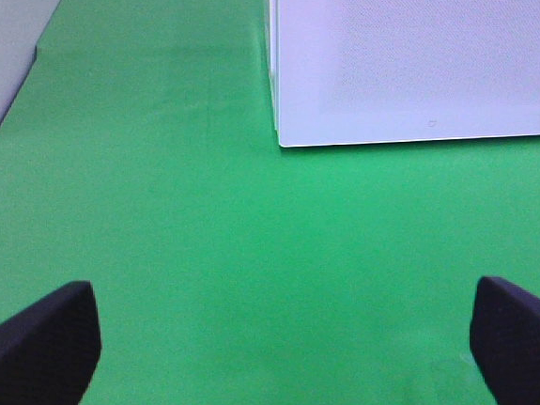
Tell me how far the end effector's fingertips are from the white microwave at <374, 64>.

Roughly 39.8 centimetres.

